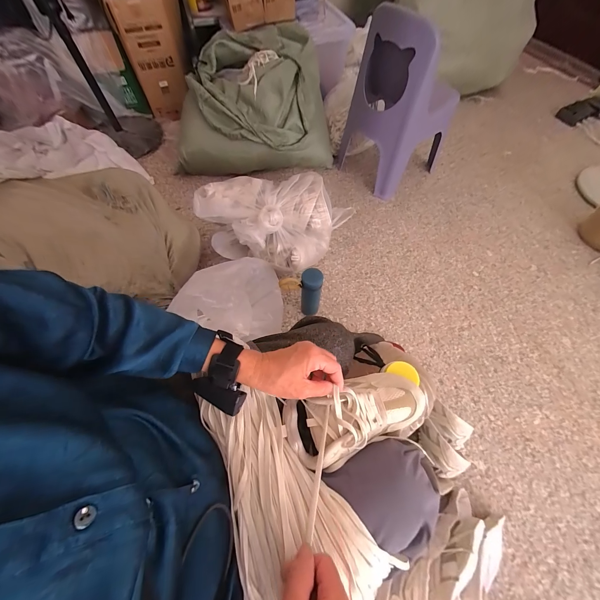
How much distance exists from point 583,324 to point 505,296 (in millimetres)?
268

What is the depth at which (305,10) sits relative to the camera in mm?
1157

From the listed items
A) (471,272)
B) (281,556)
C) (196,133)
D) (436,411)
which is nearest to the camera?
(281,556)

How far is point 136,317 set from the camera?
0.309 m

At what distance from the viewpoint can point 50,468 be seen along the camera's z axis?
0.184 m

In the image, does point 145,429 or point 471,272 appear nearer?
point 145,429

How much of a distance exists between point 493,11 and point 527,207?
0.935 meters

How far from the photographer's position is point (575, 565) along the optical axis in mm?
640

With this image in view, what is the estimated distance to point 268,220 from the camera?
82.0 centimetres

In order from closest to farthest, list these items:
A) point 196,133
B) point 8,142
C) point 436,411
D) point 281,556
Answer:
point 281,556 → point 436,411 → point 196,133 → point 8,142

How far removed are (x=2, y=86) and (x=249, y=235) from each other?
1631mm

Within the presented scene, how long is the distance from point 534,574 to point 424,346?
0.585m

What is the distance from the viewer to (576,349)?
0.895m

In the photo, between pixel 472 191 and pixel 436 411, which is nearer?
pixel 436 411

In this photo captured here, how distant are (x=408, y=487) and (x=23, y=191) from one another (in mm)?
943

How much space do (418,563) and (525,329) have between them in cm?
82.5

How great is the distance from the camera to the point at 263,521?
0.312 m

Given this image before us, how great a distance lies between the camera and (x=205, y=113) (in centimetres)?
109.8

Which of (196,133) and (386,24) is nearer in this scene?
(386,24)

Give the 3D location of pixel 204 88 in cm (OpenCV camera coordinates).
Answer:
(-39.5, -86.9, 108.0)

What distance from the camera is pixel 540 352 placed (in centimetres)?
88.9

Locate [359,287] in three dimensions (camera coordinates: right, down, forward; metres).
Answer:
(0.228, -0.047, 1.002)

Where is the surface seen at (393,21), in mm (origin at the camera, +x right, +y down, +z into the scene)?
(267, -791, 745)
